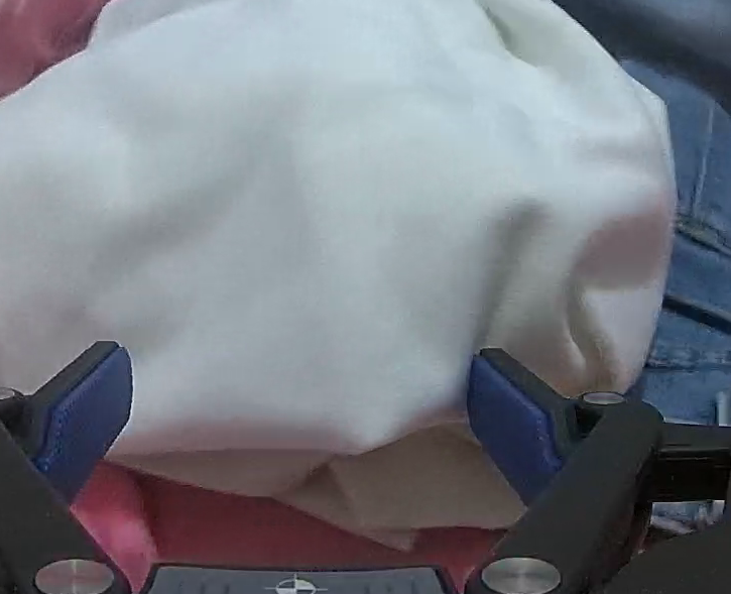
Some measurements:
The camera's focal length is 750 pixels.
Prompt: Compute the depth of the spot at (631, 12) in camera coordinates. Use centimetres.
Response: Looks like 29.8 centimetres.

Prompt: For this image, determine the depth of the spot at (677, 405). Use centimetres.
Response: Somewhere near 22.3 centimetres.

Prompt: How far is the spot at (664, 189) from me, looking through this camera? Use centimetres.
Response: Somewhere near 20.9 centimetres.

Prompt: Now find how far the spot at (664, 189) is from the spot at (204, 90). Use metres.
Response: About 0.138 metres apart.

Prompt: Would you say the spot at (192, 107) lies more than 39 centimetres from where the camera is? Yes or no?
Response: No

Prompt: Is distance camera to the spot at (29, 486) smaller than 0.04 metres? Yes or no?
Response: No

